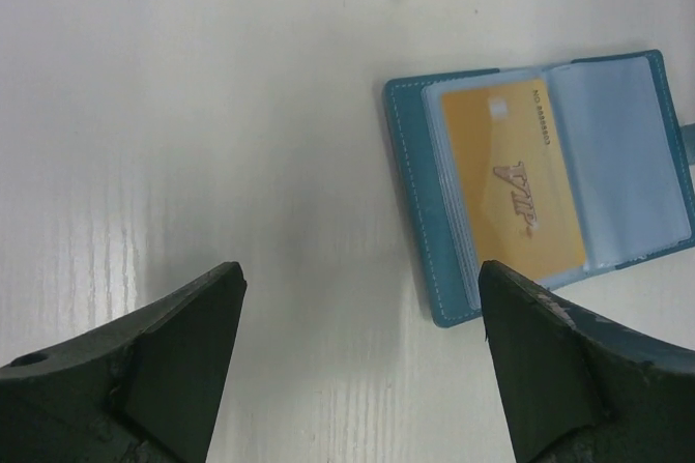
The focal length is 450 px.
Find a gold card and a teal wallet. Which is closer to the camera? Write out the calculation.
Gold card: at (497, 116), depth ~ 19.0 cm
Teal wallet: at (629, 151), depth ~ 21.5 cm
Depths: 19.0 < 21.5
Closer: gold card
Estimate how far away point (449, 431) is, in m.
0.187
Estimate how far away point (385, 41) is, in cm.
19.1
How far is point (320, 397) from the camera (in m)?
0.172
